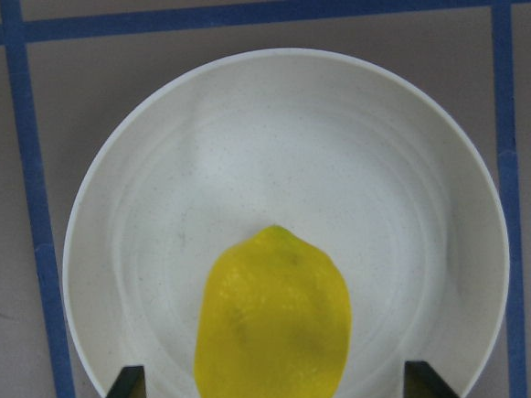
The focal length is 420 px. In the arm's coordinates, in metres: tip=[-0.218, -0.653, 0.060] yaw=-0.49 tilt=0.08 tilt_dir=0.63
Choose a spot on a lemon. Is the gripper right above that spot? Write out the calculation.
Lemon: at (273, 333)
Going straight down, the gripper lands at: (272, 374)
Offset right in the image: about 0.000 m
Offset up in the image: about 0.018 m
Image right, in the arm's axes = (cos(yaw), sin(yaw)) = (cos(-0.49), sin(-0.49)) = (0.882, -0.471)
Image up, in the arm's axes = (-sin(yaw), cos(yaw)) = (0.471, 0.882)
Move = offset right * image right + offset up * image up = 0.000 * (0.882, -0.471) + 0.018 * (0.471, 0.882) = (0.008, 0.016) m
Target = tip + move = (-0.218, -0.653) + (0.008, 0.016) = (-0.210, -0.637) m
Distance to move = sqrt(0.008^2 + 0.016^2) = 0.018 m
Lined up (within 0.02 m)? 0.018 < 0.02, so yes
